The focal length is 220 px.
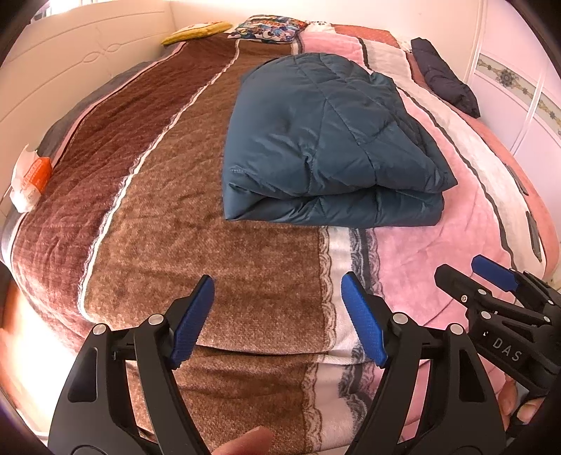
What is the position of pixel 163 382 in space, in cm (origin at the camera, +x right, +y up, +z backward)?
(-3.5, -4.8, -4.6)

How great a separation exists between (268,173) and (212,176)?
142 mm

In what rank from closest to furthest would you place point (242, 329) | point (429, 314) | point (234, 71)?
point (429, 314), point (242, 329), point (234, 71)

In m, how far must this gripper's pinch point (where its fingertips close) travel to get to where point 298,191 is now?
0.102

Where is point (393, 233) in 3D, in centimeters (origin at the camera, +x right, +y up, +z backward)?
(15.5, -1.0, -26.3)

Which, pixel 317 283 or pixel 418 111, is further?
pixel 418 111

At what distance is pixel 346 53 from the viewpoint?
0.913 metres

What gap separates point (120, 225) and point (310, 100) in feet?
0.962

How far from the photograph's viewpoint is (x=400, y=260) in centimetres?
24.0

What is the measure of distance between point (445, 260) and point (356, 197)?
16.8 centimetres

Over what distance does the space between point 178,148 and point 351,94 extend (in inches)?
11.54

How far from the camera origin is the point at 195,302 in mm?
91

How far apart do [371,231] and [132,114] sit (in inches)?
24.51

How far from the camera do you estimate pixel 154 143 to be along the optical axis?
0.352m

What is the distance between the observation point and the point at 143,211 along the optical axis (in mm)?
261

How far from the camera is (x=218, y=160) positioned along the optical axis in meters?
0.326

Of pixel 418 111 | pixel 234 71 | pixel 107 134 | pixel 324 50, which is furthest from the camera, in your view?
pixel 324 50

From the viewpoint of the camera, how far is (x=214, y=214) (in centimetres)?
26.7

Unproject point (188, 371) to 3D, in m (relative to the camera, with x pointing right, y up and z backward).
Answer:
(-0.085, -0.138, -0.159)

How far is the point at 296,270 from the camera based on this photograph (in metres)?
0.237

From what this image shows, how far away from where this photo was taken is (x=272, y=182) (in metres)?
0.197

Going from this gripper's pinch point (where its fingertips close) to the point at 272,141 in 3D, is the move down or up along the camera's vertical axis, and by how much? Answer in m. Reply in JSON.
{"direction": "up", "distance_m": 0.114}

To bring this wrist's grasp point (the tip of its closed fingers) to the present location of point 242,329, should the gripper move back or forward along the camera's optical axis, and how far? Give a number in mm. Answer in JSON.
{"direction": "forward", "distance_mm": 60}

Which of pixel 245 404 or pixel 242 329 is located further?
pixel 242 329

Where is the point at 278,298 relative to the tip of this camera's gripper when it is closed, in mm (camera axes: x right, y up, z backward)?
(1, -40, -85)

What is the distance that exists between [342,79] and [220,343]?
0.350 metres

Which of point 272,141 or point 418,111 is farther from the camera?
point 418,111
